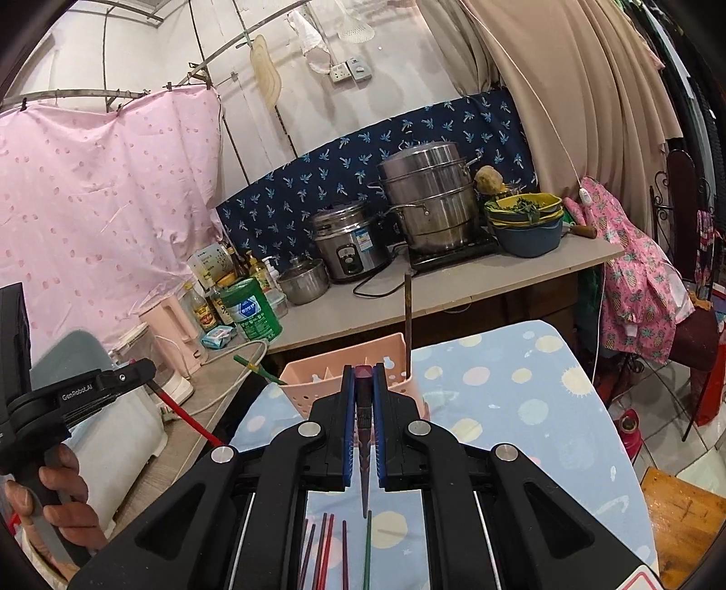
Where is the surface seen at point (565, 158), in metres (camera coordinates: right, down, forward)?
(0.775, -0.567, 0.772)

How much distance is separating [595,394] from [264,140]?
1.493 meters

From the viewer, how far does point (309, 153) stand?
3.436 ft

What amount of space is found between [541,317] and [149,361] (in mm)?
935

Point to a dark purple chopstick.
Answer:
(364, 472)

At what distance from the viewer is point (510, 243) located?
708mm

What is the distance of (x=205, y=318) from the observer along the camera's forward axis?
1.016 m

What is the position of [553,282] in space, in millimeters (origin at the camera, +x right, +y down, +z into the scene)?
(554, -65, 691)

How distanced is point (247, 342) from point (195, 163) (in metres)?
0.899

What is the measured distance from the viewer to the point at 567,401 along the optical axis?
0.311 metres

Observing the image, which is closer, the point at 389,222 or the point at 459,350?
the point at 459,350

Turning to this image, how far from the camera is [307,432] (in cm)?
7.3

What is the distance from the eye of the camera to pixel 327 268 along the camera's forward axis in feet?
3.392

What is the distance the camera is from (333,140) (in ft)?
3.650

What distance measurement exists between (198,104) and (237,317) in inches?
43.20

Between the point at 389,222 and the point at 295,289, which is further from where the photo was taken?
the point at 389,222

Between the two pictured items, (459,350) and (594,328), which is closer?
(459,350)

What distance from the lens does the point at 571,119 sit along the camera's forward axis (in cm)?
67.6
